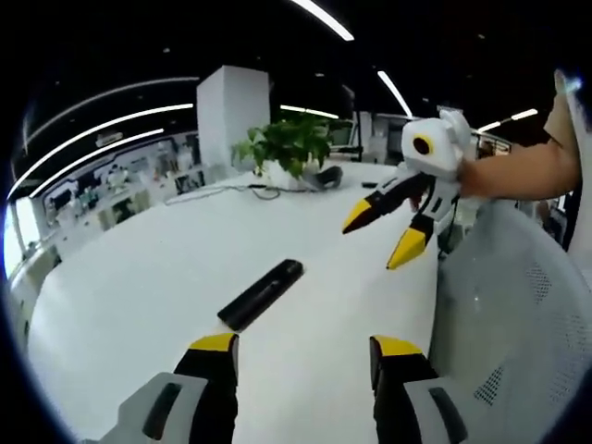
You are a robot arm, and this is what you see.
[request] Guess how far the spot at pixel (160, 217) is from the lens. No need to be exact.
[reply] 24 inches
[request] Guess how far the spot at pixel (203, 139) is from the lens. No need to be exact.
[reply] 92 inches
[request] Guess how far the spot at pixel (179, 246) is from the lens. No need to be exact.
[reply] 16 inches
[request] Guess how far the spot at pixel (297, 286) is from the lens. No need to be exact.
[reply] 11 inches
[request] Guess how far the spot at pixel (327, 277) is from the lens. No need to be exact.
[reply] 12 inches
